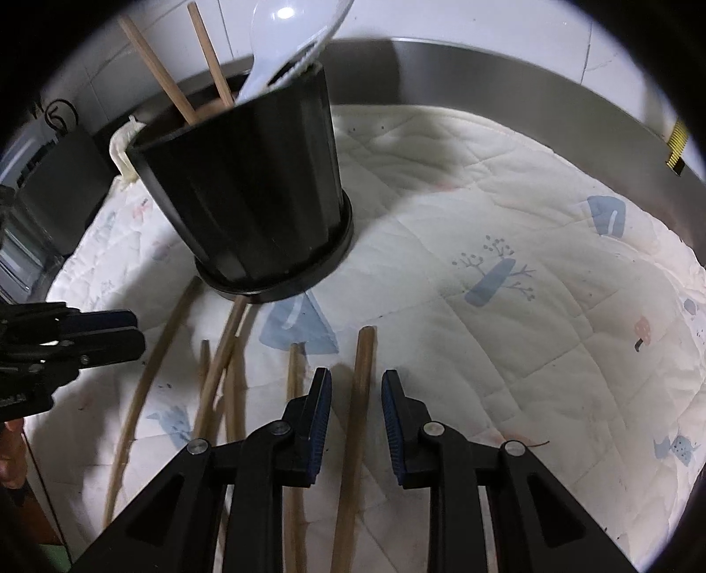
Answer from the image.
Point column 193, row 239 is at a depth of 0.113 metres.
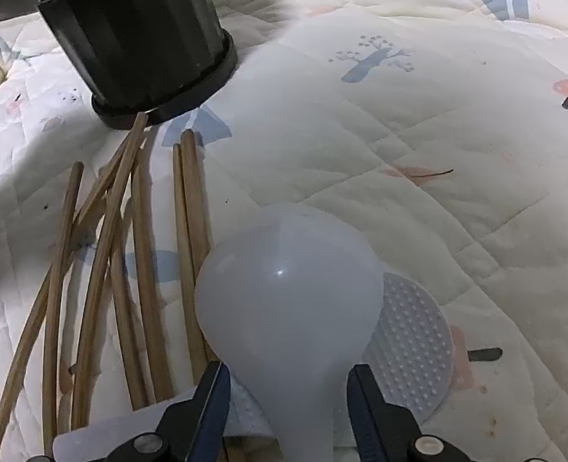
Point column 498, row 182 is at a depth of 0.164 metres.
